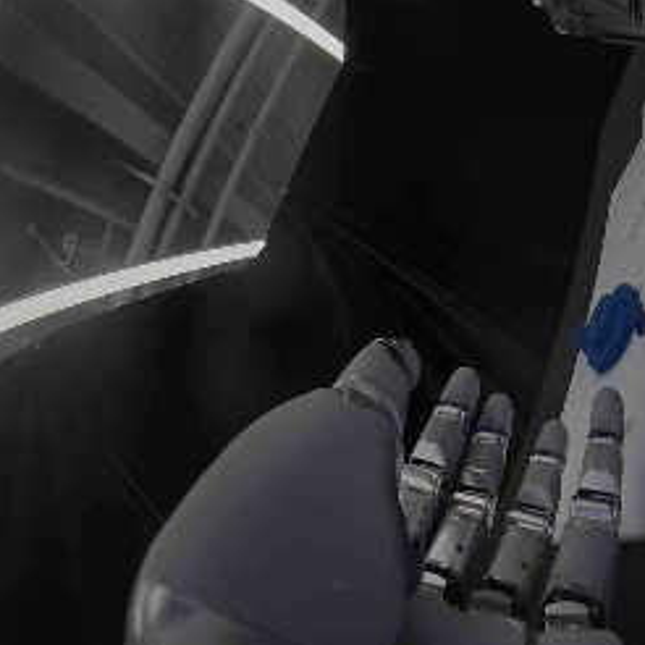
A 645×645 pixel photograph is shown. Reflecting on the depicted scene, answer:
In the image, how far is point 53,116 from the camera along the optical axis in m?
1.685

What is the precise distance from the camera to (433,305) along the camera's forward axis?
1.468 meters

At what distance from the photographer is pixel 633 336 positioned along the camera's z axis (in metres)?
0.149

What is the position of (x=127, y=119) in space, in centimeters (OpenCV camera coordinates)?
(-125.9, -107.6, 203.4)

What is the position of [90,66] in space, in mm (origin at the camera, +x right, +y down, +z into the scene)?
(-1393, -1267, 1745)

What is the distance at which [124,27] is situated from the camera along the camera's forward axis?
71.19 inches

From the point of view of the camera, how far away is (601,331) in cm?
16.8

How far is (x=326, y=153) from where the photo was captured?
6.065 feet

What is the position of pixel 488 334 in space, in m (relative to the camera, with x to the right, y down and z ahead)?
(0.663, 0.028, 1.345)

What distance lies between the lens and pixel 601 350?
16.9 centimetres

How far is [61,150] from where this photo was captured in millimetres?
1806

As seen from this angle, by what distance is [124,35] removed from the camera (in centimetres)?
182.7
